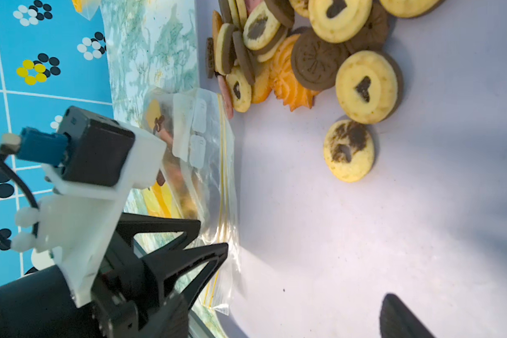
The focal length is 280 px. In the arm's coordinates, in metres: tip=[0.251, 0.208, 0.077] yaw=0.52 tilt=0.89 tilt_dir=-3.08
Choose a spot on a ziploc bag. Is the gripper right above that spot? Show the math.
Ziploc bag: at (192, 192)
Where the gripper would land: (378, 248)
Gap right in the image ≈ -0.211 m
Gap up in the image ≈ -0.013 m (measured in the arm's xy plane; from this camera angle, the point appears above the landing spot)
Image right, in the arm's axes = (cos(yaw), sin(yaw)) = (cos(0.52), sin(0.52)) = (0.868, 0.497)
Image up, in the arm's axes = (-sin(yaw), cos(yaw)) = (-0.497, 0.868)
Move = gap right × image right + gap up × image up = -0.211 × (0.868, 0.497) + (-0.013) × (-0.497, 0.868) = (-0.177, -0.116) m
Goal = tip + move = (0.251, 0.208) + (-0.177, -0.116) = (0.074, 0.092) m
Length of the move = √((-0.177)² + (-0.116)²) = 0.212 m
Lined up (within 0.02 m)? 0.212 ≥ 0.02, so no
